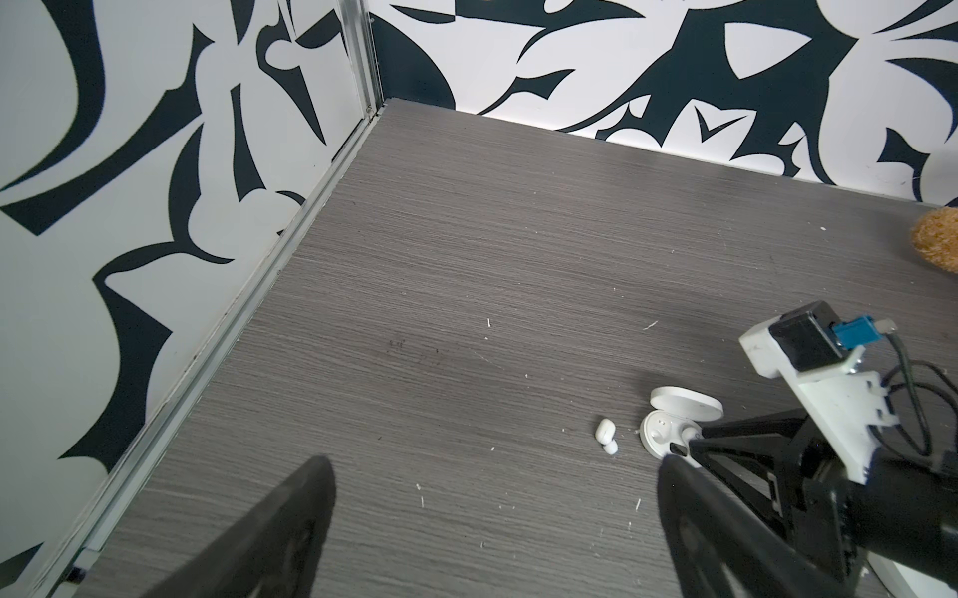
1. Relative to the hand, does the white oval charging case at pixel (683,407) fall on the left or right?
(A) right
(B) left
A
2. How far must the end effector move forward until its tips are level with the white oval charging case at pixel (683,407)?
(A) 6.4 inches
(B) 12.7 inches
A
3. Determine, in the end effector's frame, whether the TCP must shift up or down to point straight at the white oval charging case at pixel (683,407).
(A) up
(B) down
B
